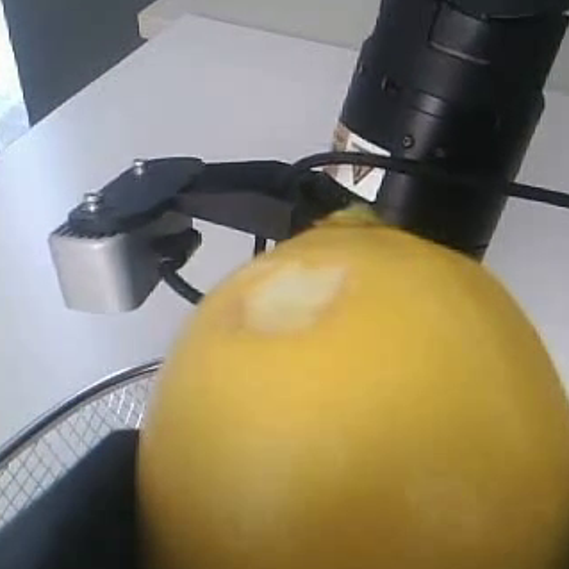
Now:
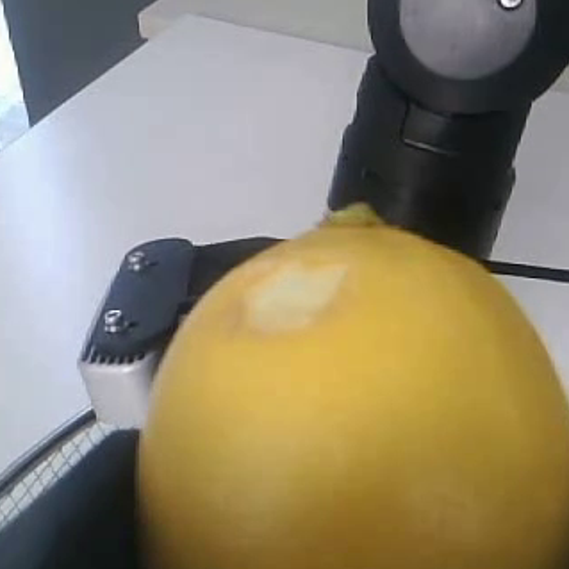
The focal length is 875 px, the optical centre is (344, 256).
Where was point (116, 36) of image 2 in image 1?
[117, 38]
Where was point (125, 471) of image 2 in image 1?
on the gripper
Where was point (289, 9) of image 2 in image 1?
[289, 9]
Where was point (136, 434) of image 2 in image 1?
on the gripper
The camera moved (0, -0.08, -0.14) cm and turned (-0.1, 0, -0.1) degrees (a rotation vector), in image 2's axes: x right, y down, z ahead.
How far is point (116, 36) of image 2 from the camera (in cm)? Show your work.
Match in image 1: (117, 38)
Lens distortion: small
Corrected for the turn = (117, 38) rotated by (0.1, 0, 0.1) degrees = (117, 36)
Parallax in x = 117 - 116 = 1 px, too small to triangulate
Estimated depth: about 126.7 cm
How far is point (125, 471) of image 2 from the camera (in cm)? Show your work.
Match in image 1: it moves with the camera, so can't triangulate
Estimated depth: about 10.2 cm
